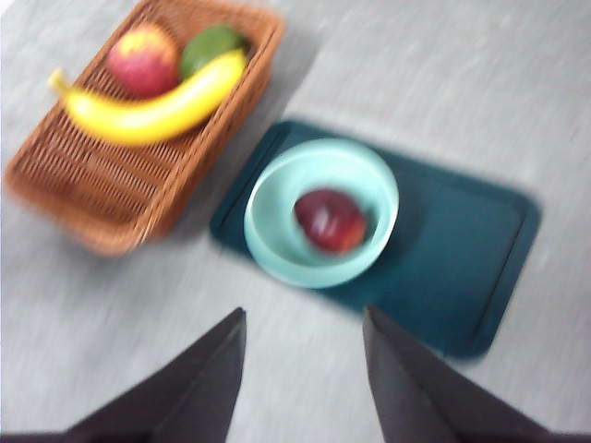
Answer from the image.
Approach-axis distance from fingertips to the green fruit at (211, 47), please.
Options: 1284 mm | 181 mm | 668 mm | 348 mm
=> 348 mm
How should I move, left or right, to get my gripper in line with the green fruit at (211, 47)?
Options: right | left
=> left
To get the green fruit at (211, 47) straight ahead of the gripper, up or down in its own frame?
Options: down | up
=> up
